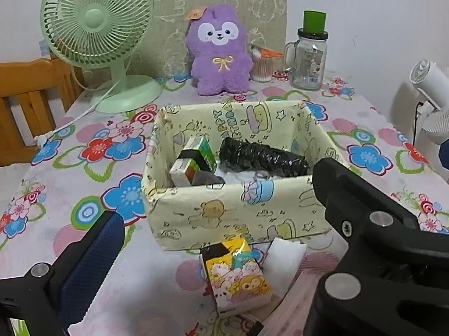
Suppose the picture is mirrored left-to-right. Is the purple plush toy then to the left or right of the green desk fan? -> left
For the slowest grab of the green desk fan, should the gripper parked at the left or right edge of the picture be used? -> right
